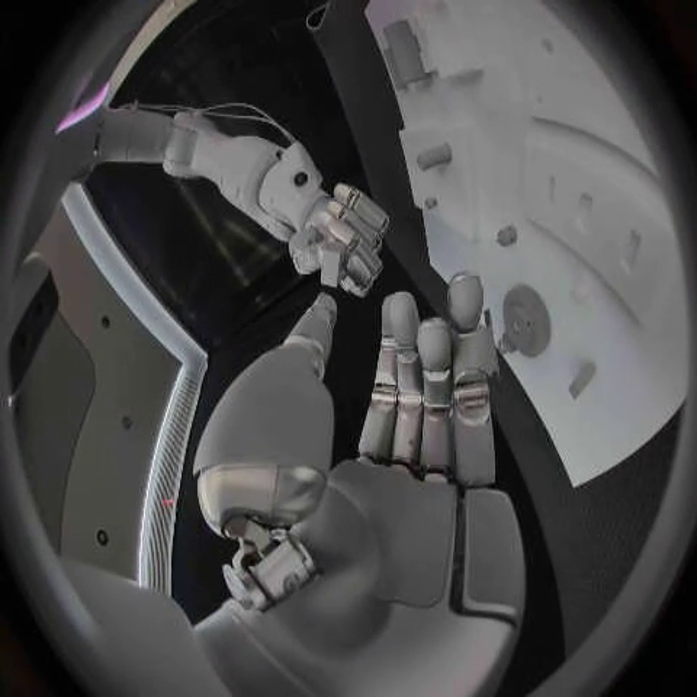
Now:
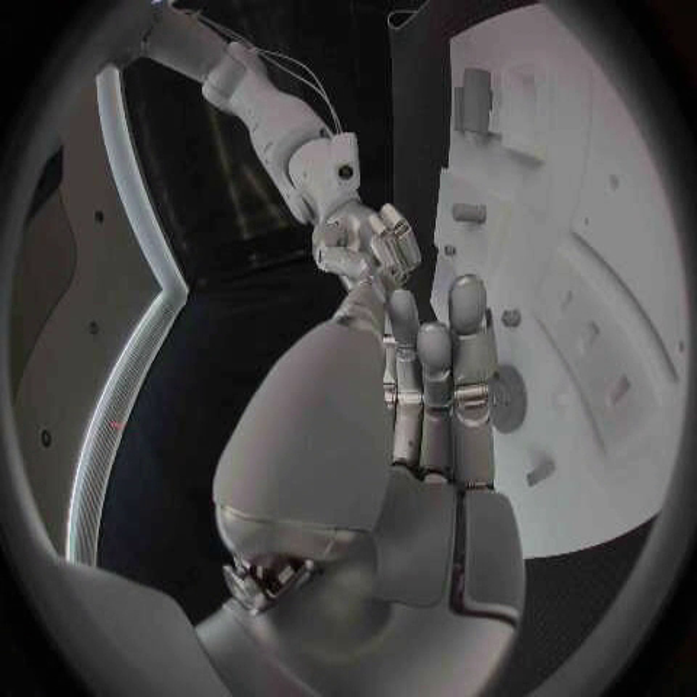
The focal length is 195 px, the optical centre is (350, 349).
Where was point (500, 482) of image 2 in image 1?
[545, 410]
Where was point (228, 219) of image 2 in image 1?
[225, 275]
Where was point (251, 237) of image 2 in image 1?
[251, 281]
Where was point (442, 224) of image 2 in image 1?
[416, 182]
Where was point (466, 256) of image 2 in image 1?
[447, 200]
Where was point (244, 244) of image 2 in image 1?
[247, 290]
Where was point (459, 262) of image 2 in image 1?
[442, 209]
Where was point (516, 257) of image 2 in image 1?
[491, 175]
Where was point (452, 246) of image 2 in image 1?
[431, 198]
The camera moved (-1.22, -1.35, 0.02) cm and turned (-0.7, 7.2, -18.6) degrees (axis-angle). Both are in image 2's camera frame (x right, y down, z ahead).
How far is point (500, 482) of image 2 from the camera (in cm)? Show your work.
In image 1: (545, 410)
Lens distortion: too large to triangulate
Depth ≈ 17.7 cm
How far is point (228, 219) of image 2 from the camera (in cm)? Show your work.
In image 1: (225, 275)
Lens distortion: too large to triangulate
Depth ≈ 113.9 cm
